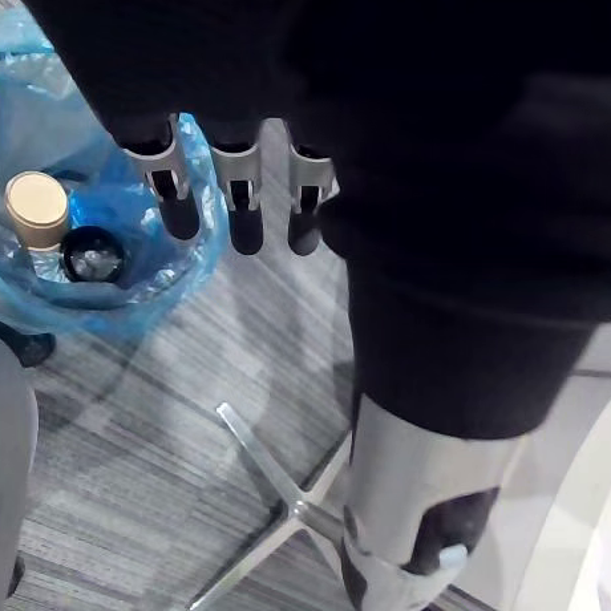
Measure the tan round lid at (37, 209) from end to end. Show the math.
True span ≈ 6.7 cm
Endpoints: (37, 172), (37, 249)
Apparent span = 249 − 172 = 77 px
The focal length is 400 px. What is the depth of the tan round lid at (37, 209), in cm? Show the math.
Distance from the camera = focal length × true span ÷ apparent span = 400 × 6.7 ÷ 77 = 34.8 cm
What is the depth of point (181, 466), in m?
0.616
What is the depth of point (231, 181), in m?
0.154
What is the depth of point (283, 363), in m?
0.710
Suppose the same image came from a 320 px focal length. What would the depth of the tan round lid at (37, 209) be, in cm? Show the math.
Distance from the camera = focal length × true span ÷ apparent span = 320 × 6.7 ÷ 77 = 27.8 cm
